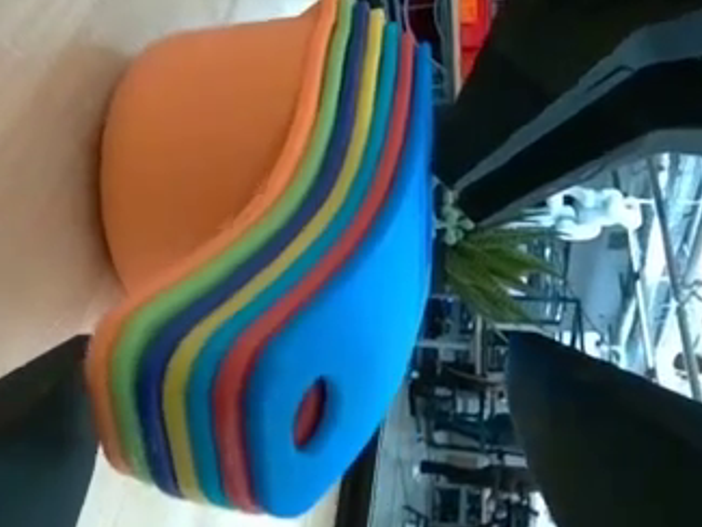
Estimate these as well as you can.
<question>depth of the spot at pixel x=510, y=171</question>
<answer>Looking through the camera, the spot at pixel x=510, y=171 is about 0.181 m away.</answer>
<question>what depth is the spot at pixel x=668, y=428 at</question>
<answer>As far as I can tell, the spot at pixel x=668, y=428 is 0.079 m from the camera.</answer>
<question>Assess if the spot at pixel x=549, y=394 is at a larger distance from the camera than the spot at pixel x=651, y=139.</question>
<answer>No.</answer>
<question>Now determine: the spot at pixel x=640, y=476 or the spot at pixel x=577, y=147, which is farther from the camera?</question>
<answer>In terms of distance to the camera, between the spot at pixel x=640, y=476 and the spot at pixel x=577, y=147 the larger belongs to the spot at pixel x=577, y=147.</answer>
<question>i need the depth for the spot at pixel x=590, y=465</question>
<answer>Seen from the camera, the spot at pixel x=590, y=465 lies at a depth of 0.091 m.</answer>
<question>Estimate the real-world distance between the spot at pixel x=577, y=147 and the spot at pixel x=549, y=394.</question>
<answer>A string stretched from the spot at pixel x=577, y=147 to the spot at pixel x=549, y=394 would measure 0.102 m.</answer>
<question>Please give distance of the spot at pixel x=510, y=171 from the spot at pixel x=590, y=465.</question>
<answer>The segment joining the spot at pixel x=510, y=171 and the spot at pixel x=590, y=465 has a length of 0.102 m.</answer>
